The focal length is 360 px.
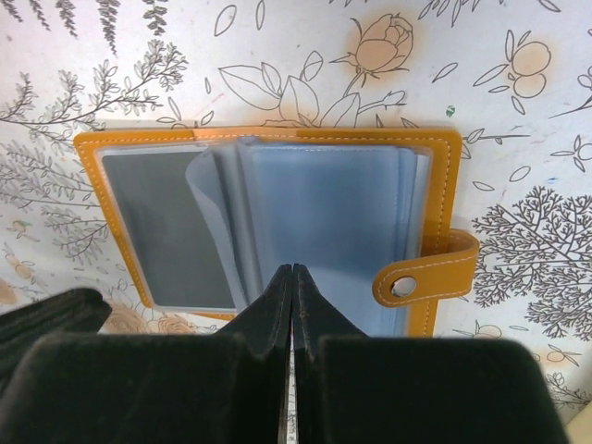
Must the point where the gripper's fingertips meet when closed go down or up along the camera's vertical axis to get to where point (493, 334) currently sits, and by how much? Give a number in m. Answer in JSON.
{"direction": "down", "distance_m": 0.030}

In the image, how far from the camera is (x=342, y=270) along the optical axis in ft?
0.514

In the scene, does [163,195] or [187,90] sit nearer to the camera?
[187,90]

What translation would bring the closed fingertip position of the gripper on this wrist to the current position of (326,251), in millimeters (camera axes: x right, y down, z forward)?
(14, -9, 5)

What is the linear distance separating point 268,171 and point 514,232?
3.86 inches

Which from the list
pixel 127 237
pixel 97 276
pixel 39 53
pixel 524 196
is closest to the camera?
pixel 524 196

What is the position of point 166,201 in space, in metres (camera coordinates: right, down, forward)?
(-0.061, -0.011, 0.168)

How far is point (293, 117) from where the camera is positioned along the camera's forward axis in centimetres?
13.8

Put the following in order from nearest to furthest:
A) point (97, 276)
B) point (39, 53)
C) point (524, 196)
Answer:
point (524, 196) < point (39, 53) < point (97, 276)

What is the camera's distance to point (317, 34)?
0.397ft

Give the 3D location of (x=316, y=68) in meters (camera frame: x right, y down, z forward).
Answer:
(0.007, -0.055, 0.127)

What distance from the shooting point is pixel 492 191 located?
0.434 ft

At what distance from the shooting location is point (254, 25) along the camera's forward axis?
12.5 centimetres

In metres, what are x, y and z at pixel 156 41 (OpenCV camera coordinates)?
(-0.053, -0.070, 0.137)

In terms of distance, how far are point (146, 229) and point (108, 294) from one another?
3.07 inches

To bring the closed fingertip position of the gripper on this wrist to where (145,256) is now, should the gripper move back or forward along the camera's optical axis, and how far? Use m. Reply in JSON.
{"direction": "forward", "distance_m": 0.042}

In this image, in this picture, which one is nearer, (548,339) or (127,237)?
(548,339)

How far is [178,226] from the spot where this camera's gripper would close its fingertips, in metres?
0.063

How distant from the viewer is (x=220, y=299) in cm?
19.1

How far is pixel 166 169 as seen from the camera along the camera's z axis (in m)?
0.159

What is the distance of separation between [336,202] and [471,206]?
0.051 m

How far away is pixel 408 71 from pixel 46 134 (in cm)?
16.8

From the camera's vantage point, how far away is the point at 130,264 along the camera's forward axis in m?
0.198

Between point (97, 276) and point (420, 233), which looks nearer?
point (420, 233)

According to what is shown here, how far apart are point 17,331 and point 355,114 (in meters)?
0.140

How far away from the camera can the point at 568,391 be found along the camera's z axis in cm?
17.1
